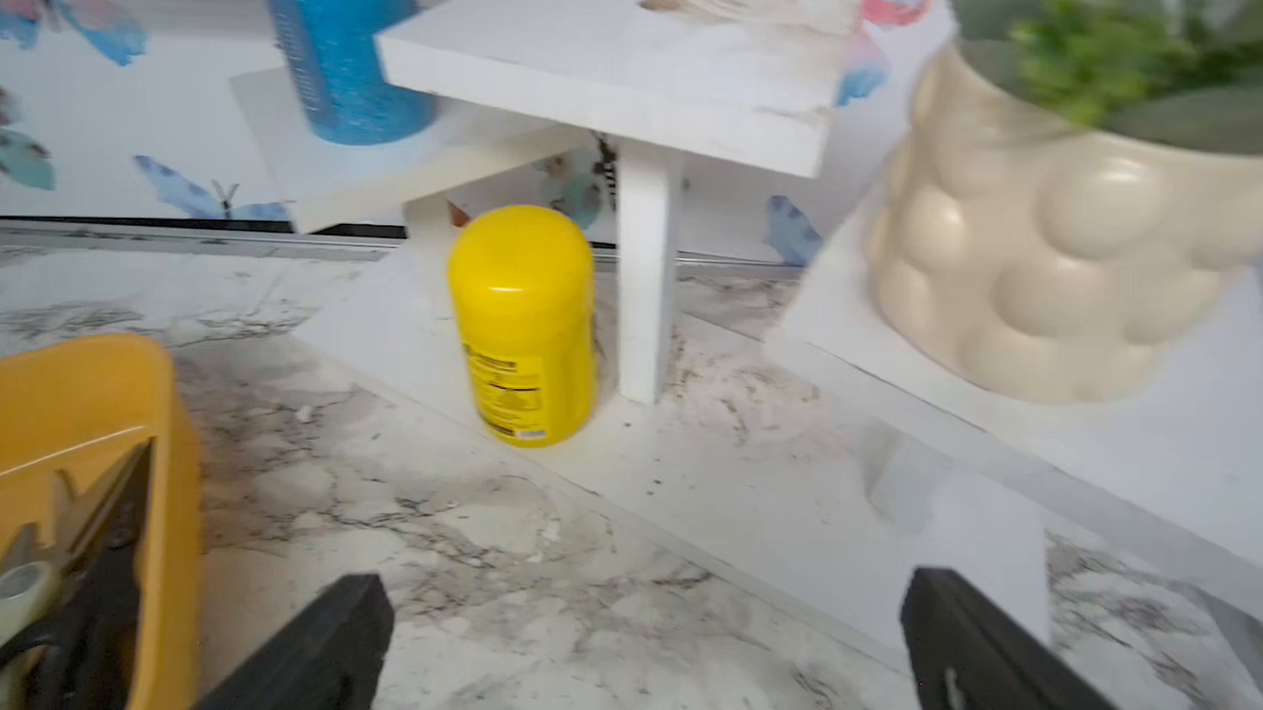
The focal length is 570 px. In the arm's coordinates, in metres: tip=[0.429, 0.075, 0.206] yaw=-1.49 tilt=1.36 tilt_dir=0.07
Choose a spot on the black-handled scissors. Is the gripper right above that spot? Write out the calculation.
Black-handled scissors: at (84, 636)
Spot straight below the gripper: below the picture
Gap right in the picture ≈ -0.224 m
Gap up in the picture ≈ 0.055 m
Picture right, in the arm's axes = (cos(yaw), sin(yaw)) = (cos(-1.49), sin(-1.49)) = (0.081, -0.997)
Picture up, in the arm's axes = (-sin(yaw), cos(yaw)) = (0.997, 0.081)
Move = gap right × picture right + gap up × picture up = -0.224 × (0.081, -0.997) + 0.055 × (0.997, 0.081) = (0.037, 0.228) m
New position = tip + move = (0.429, 0.075) + (0.037, 0.228) = (0.466, 0.303) m
Length of the move = √(0.037² + 0.228²) = 0.231 m
Lined up (within 0.02 m)? 0.231 ≥ 0.02, so no
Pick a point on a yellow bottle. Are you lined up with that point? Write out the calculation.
Yellow bottle: at (522, 254)
Spot straight below the gripper: below the picture
Gap right in the picture ≈ -0.050 m
Gap up in the picture ≈ 0.173 m
Picture right, in the arm's axes = (cos(yaw), sin(yaw)) = (cos(-1.49), sin(-1.49)) = (0.081, -0.997)
Picture up, in the arm's axes = (-sin(yaw), cos(yaw)) = (0.997, 0.081)
Move = gap right × picture right + gap up × picture up = -0.050 × (0.081, -0.997) + 0.173 × (0.997, 0.081) = (0.168, 0.064) m
New position = tip + move = (0.429, 0.075) + (0.168, 0.064) = (0.597, 0.139) m
Length of the move = √(0.168² + 0.064²) = 0.180 m
Lined up (within 0.02 m)? 0.180 ≥ 0.02, so no
